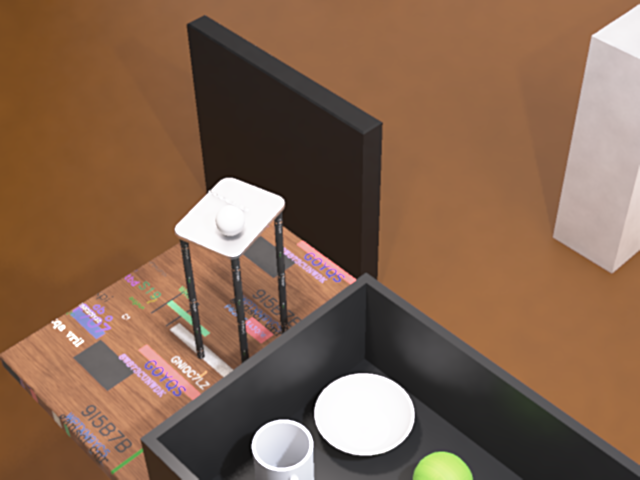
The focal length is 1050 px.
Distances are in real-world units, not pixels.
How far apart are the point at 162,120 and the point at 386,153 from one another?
684 millimetres

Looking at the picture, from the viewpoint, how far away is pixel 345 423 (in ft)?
4.93

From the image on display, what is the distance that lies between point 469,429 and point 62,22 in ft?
8.35

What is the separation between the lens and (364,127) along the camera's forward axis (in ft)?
7.27

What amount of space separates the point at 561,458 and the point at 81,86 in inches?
91.97

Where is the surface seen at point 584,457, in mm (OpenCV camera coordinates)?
(328, 270, 1305)

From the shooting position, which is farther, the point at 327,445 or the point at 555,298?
the point at 555,298

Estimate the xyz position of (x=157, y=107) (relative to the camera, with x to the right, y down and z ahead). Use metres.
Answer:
(-0.494, -0.403, 3.201)

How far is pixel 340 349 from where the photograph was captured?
152.1 cm

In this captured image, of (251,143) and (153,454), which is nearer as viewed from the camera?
(153,454)

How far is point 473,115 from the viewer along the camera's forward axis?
3149 millimetres

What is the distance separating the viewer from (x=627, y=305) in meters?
2.59

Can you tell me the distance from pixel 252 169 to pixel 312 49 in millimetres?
907

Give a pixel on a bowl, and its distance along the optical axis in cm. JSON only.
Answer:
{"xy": [364, 414], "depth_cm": 151.3}

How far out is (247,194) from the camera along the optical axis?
146.5 cm

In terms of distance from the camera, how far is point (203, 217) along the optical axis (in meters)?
1.43

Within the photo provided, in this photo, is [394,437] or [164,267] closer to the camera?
[394,437]

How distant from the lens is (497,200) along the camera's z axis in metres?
2.88
